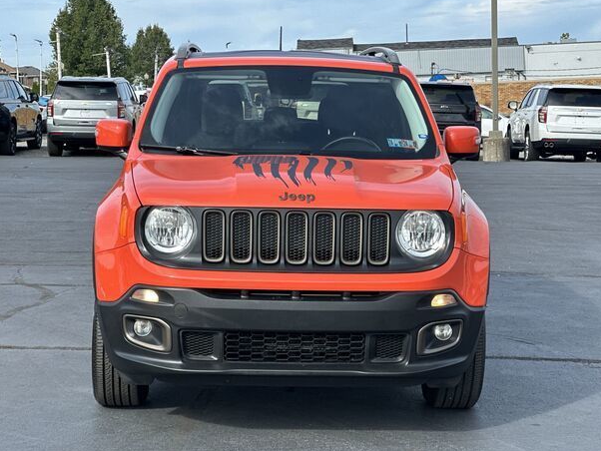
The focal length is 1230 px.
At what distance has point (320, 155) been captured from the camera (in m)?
6.12

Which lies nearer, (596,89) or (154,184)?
(154,184)

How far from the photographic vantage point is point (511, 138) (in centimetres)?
3179

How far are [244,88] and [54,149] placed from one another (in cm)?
2176

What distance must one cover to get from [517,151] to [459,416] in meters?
27.0

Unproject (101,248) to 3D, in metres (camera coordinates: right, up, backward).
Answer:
(-0.88, -0.10, -5.41)

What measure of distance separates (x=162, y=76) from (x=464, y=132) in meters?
1.66

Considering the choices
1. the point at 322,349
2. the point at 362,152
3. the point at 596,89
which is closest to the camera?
the point at 322,349

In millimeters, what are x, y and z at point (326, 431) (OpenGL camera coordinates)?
(119, -929, -5532)

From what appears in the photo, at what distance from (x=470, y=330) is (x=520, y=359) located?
1.95 metres

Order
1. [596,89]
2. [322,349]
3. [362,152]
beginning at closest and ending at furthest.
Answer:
1. [322,349]
2. [362,152]
3. [596,89]

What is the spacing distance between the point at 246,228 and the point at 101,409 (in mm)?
1341

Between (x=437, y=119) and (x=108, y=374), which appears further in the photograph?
(x=437, y=119)

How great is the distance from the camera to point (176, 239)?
5.26 meters

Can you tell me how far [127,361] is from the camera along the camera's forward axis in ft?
17.5

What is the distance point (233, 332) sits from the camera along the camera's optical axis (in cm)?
514

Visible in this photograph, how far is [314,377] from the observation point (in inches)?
205

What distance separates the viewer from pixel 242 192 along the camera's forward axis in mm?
5231

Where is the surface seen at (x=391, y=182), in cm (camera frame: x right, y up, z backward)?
(41, 19, -551)

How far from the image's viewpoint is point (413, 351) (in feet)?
17.2

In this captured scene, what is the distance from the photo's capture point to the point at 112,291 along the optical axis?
5.31 meters

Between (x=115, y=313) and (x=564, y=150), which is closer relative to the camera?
(x=115, y=313)

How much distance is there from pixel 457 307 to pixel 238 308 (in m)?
0.96
